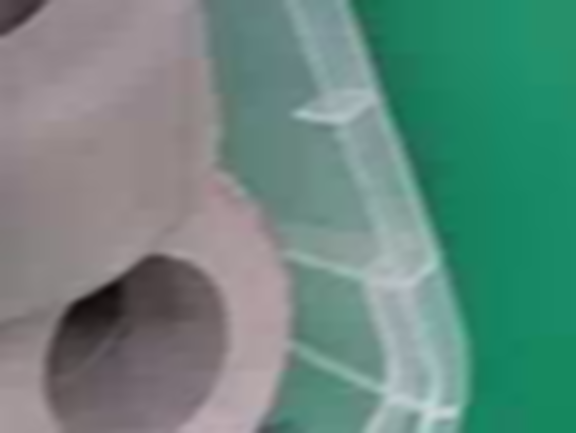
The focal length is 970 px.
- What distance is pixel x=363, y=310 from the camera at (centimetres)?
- Close to 24.9 cm.
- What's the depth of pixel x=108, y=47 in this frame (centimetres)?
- That's 17.0 cm.
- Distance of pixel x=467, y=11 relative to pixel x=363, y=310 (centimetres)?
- Estimated: 22.5 cm.
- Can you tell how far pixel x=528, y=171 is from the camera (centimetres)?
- 47.7 cm.
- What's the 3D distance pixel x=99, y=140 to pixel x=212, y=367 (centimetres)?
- 9.4 cm
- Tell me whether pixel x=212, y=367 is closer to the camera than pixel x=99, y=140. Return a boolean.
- False
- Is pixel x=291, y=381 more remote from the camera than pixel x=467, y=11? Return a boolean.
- False
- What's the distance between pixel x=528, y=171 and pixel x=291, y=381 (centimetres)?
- Looks like 24.1 cm.
